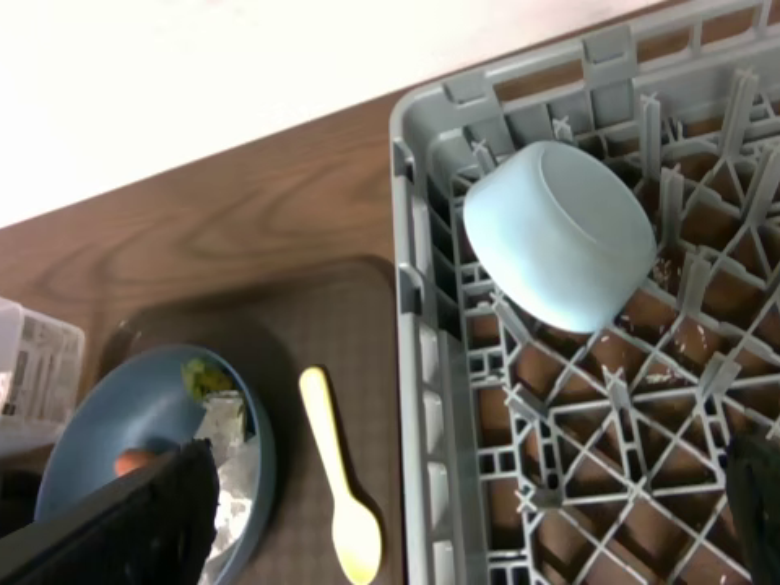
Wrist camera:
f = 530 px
Prompt: Can you estimate how wide the white bowl actually is?
A. 41.6 centimetres
B. 83.8 centimetres
C. 10.3 centimetres
D. 20.7 centimetres
Response: C

Prompt: The white bowl or the yellow spoon: which one is farther away from the camera?
A. the yellow spoon
B. the white bowl
Response: A

